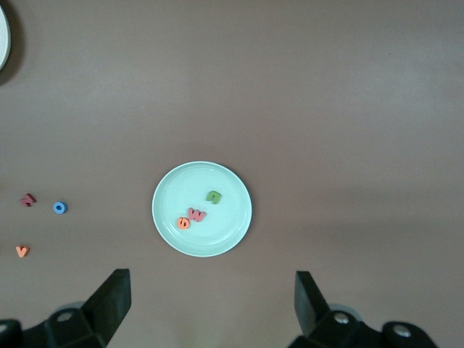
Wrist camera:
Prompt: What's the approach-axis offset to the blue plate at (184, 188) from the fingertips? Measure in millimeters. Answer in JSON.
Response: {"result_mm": 409}

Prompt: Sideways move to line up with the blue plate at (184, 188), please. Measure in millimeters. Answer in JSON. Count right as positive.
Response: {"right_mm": -85}

